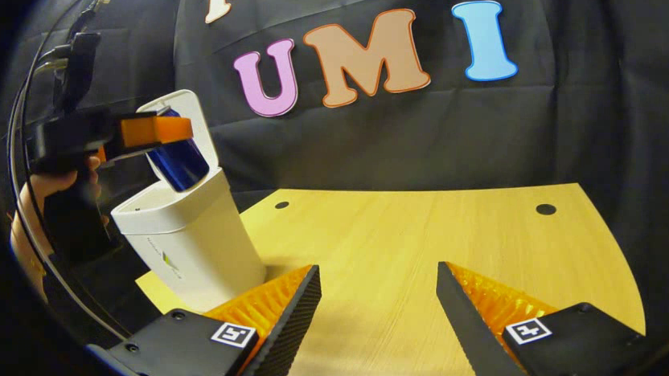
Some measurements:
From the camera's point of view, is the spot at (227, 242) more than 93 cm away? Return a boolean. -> False
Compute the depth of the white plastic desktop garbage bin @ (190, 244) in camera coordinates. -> Around 36.4 cm
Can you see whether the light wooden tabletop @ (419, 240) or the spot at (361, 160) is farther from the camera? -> The spot at (361, 160)
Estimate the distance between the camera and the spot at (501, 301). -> Around 9.1 cm
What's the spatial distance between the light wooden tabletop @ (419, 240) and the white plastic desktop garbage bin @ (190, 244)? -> Around 46.7 cm
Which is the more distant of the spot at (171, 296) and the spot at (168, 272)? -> The spot at (171, 296)
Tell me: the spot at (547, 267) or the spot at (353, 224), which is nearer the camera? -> The spot at (547, 267)
